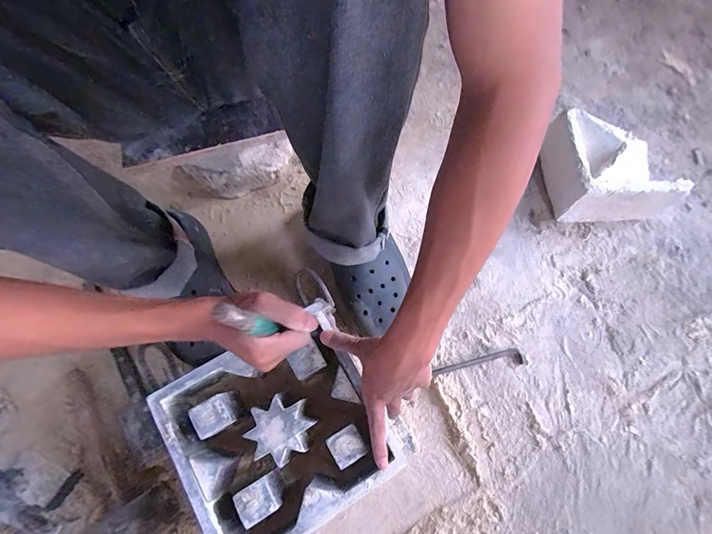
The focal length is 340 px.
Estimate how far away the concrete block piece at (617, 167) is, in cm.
61.0
